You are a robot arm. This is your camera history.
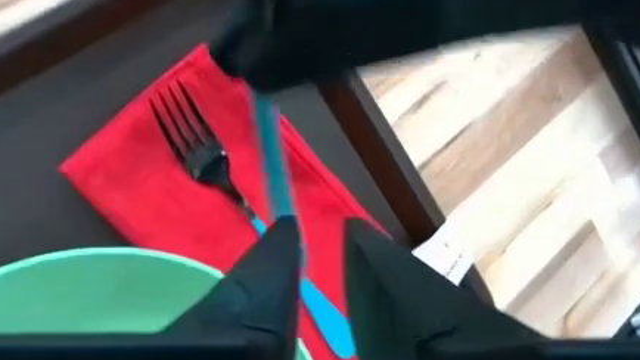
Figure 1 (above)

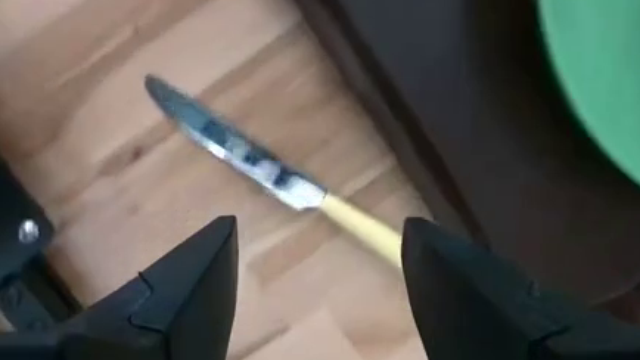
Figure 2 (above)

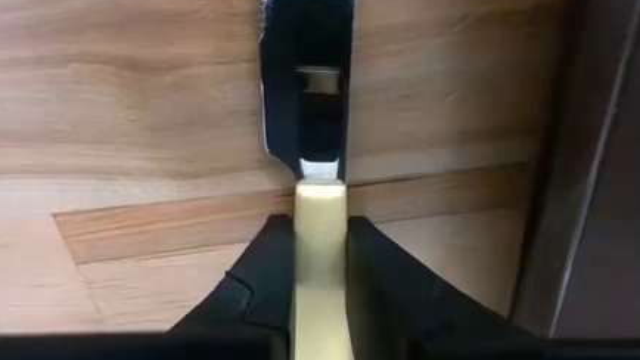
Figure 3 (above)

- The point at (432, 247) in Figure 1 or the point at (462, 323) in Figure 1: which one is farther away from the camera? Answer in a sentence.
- Of the point at (432, 247) in Figure 1 and the point at (462, 323) in Figure 1, the more remote from the camera is the point at (432, 247) in Figure 1.
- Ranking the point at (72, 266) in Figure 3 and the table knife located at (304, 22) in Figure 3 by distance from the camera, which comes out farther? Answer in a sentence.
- Of the point at (72, 266) in Figure 3 and the table knife located at (304, 22) in Figure 3, the more distant from the viewpoint is the point at (72, 266) in Figure 3.
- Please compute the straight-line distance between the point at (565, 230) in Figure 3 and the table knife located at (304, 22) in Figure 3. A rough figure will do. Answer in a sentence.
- In the real scene, the point at (565, 230) in Figure 3 and the table knife located at (304, 22) in Figure 3 are separated by 7 centimeters, point to point.
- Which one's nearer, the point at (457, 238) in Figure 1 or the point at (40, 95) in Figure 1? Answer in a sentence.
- Depth-wise, of the point at (457, 238) in Figure 1 and the point at (40, 95) in Figure 1, the nearer is the point at (40, 95) in Figure 1.
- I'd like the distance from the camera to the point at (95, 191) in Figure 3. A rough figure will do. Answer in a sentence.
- Measured from the camera, the point at (95, 191) in Figure 3 is 10 centimeters away.
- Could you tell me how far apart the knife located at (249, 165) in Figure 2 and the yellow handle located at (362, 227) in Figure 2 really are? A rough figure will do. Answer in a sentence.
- The vector from the knife located at (249, 165) in Figure 2 to the yellow handle located at (362, 227) in Figure 2 has a length of 7 centimeters.
